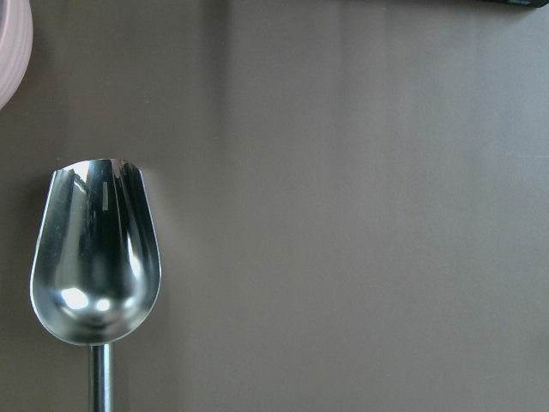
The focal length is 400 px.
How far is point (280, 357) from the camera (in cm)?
36.7
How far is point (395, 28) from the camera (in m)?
0.37
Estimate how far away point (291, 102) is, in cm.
36.3
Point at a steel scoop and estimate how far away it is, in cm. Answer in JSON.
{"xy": [93, 249], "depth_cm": 32.2}
